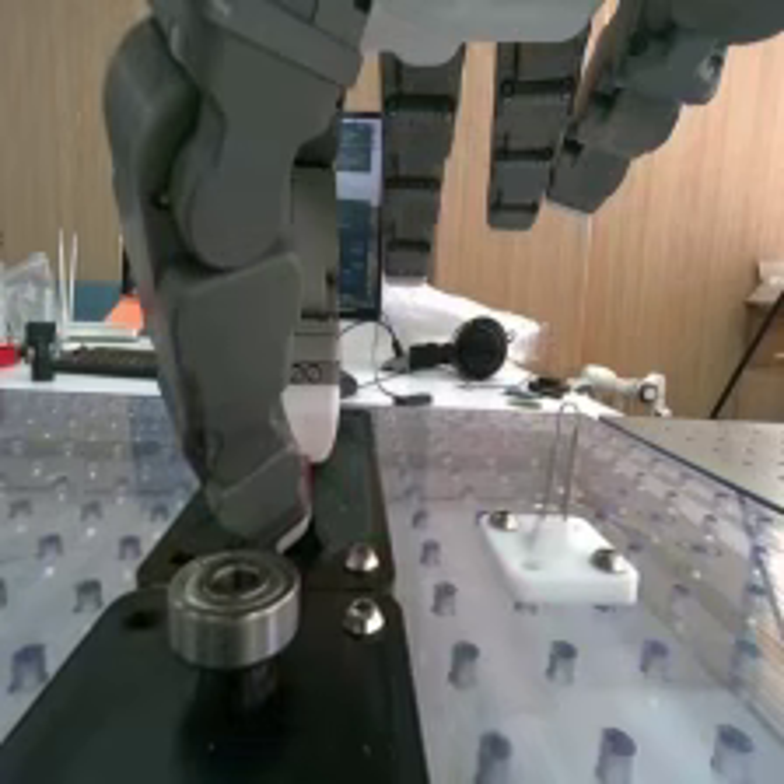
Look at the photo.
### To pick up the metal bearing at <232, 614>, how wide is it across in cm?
Probably around 2.2 centimetres.

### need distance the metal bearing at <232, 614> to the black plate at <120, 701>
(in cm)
That's roughly 2.5 centimetres.

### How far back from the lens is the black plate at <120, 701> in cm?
Looks like 8.5 centimetres.

